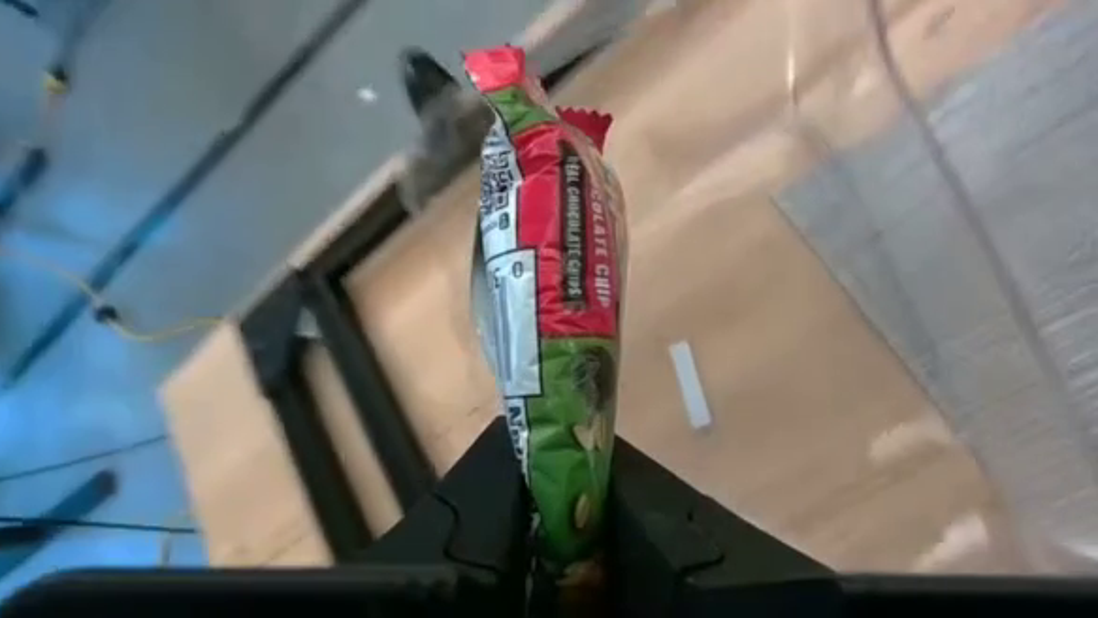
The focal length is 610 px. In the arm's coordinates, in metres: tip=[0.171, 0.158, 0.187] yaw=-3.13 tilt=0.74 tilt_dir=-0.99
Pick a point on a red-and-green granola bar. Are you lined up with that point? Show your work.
Red-and-green granola bar: at (549, 309)
Where the gripper would land if lowered vertically: (712, 483)
Offset right in the image ≈ 0.013 m, after correcting for the viewing angle (in raw pixels, the point is left of the landing spot)
Offset up in the image ≈ 0.015 m
Image right, in the arm's axes = (cos(yaw), sin(yaw)) = (cos(-3.13), sin(-3.13)) = (-1.000, -0.012)
Image up, in the arm's axes = (-sin(yaw), cos(yaw)) = (0.012, -1.000)
Move = offset right × image right + offset up × image up = 0.013 × (-1.000, -0.012) + 0.015 × (0.012, -1.000) = (-0.013, -0.015) m
Goal = tip + move = (0.171, 0.158) + (-0.013, -0.015) = (0.158, 0.143) m
Length of the move = √((-0.013)² + (-0.015)²) = 0.01985 m
Lined up (within 0.02 m)? 0.01985 < 0.02, so yes
